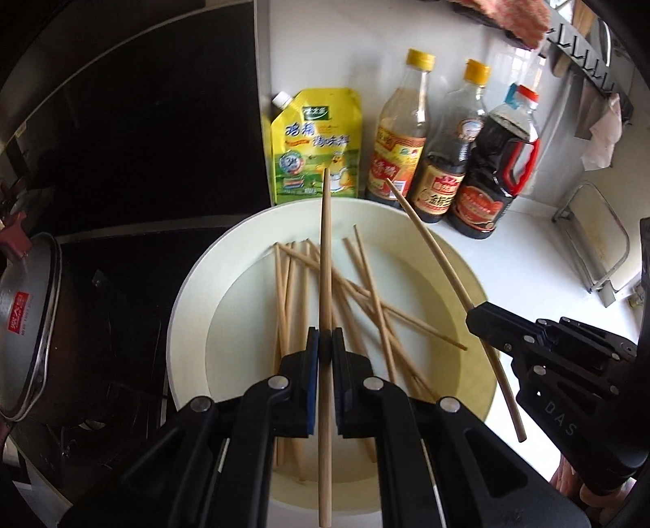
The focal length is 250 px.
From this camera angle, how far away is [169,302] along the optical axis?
0.267 metres

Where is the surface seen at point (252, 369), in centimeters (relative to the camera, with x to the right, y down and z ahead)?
(-6.7, 9.1, 21.3)

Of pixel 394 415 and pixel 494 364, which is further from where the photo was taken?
pixel 494 364

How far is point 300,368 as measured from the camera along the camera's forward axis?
8.9cm

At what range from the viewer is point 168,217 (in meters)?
0.327

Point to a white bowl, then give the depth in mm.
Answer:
[190,293], 200 mm

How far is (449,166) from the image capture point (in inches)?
11.17

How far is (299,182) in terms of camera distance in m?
0.345

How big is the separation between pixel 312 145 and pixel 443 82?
0.218m

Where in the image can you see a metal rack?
[601, 252]

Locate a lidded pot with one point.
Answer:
[29, 325]

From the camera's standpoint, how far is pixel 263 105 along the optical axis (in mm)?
226

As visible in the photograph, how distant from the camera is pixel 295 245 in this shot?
0.289m

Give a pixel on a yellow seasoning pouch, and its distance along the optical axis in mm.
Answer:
[315, 150], 320 mm

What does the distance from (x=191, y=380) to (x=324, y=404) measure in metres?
0.133

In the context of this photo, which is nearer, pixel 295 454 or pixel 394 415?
pixel 394 415

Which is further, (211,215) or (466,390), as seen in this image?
(211,215)

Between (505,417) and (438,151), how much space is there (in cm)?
35.4

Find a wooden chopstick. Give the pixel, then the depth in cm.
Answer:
(326, 252), 15.4 cm

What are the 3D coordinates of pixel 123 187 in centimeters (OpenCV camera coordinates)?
(-29.9, -12.7, 26.5)

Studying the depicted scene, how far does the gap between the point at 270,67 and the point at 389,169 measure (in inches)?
8.27

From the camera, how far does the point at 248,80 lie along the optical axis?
0.186m
